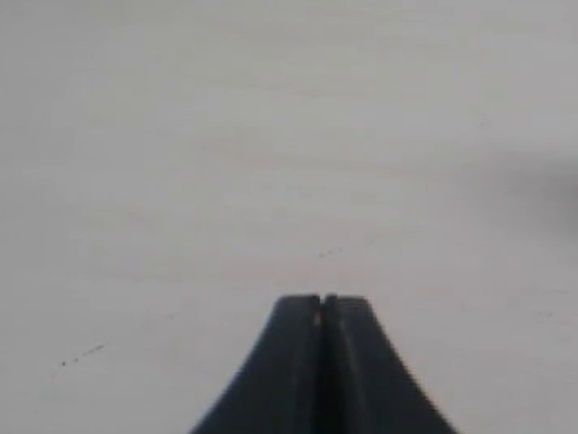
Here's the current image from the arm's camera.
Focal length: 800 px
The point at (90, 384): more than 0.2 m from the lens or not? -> Yes.
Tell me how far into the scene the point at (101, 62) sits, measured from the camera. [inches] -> About 20 in.
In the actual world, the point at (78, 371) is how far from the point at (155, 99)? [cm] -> About 20 cm.
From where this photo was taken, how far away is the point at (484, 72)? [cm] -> About 52 cm.
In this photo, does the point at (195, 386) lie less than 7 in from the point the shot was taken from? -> No.
